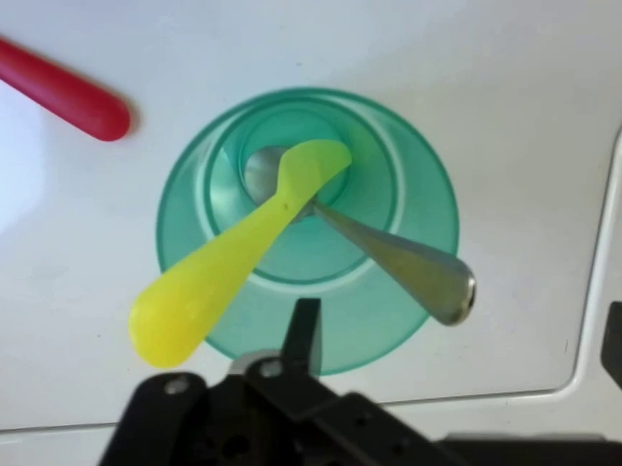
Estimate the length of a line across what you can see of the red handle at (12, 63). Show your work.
Real span: about 1.6 cm
Opposite edges: (3, 80), (21, 49)
Span in the image = sqrt((21 - 3)^2 + (80 - 49)^2) = 36 px
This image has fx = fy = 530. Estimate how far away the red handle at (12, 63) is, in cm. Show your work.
Distance from the camera = focal length * real span / span in the image = 530 * 1.6 / 36 = 23.6 cm
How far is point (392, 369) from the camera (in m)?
0.332
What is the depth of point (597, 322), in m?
0.349
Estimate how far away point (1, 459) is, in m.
0.311
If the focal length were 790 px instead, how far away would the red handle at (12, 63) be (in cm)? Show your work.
Distance from the camera = focal length * real span / span in the image = 790 * 1.6 / 36 = 35.1 cm
